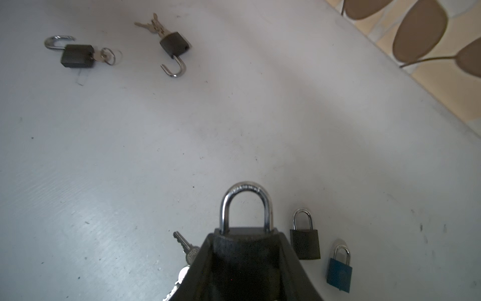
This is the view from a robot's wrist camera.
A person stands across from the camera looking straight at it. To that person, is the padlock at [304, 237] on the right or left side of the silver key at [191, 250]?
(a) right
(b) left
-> b
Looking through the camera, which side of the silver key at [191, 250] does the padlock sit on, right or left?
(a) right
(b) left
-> a
